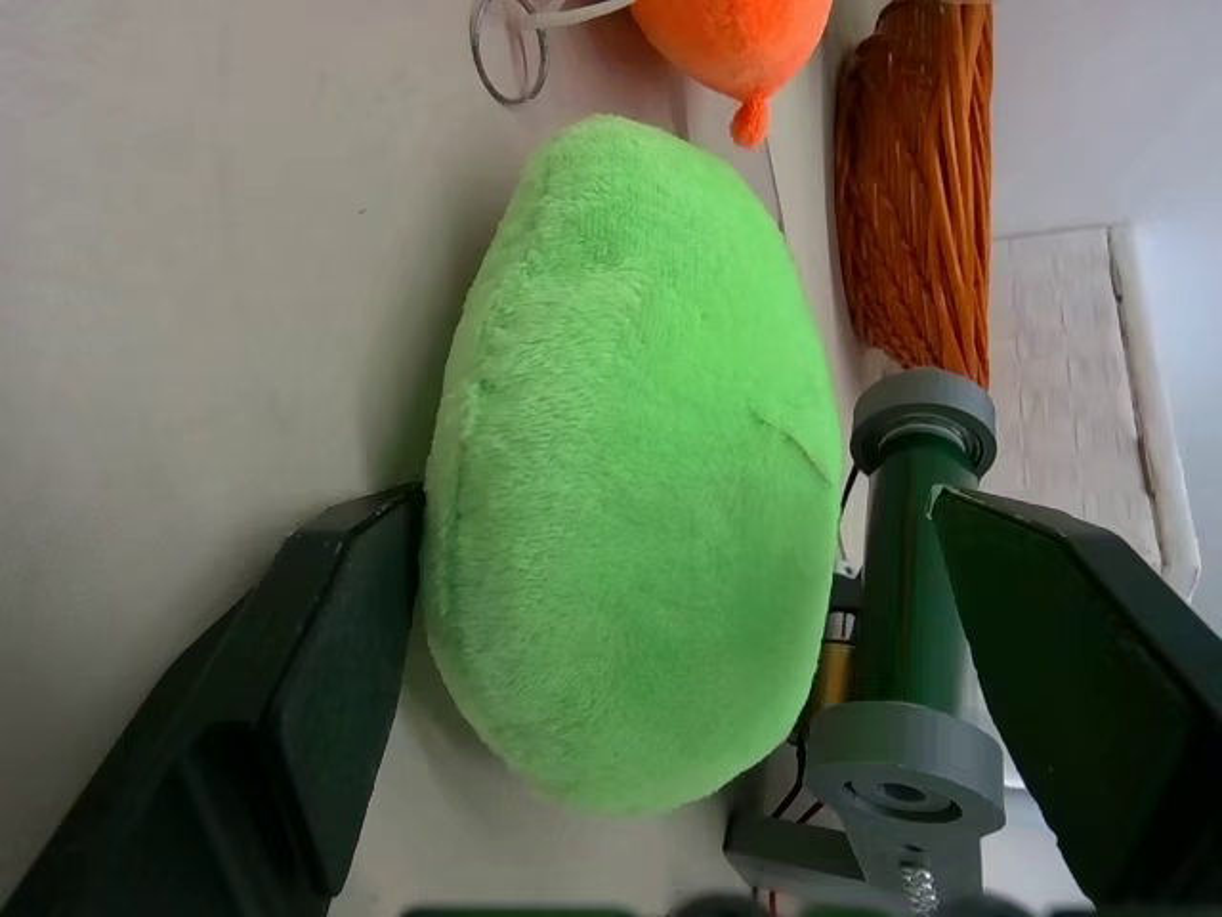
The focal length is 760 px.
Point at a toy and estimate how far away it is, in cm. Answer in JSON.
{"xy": [631, 459], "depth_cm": 9.4}
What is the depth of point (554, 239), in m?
0.095
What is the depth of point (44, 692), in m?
0.061
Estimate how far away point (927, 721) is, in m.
0.149
